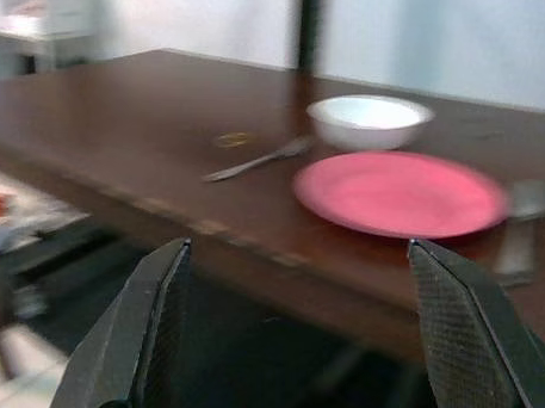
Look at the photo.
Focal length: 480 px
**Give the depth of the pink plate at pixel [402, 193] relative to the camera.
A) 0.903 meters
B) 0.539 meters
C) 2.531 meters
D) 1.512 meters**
B

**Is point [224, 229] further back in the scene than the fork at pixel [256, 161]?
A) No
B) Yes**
A

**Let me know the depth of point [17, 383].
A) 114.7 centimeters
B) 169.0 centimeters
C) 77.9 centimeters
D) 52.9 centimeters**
A

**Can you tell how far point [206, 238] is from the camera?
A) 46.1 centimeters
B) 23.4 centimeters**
A

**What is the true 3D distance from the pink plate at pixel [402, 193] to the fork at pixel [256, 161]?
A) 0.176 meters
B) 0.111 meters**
A

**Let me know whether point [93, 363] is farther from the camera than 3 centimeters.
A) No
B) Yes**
B

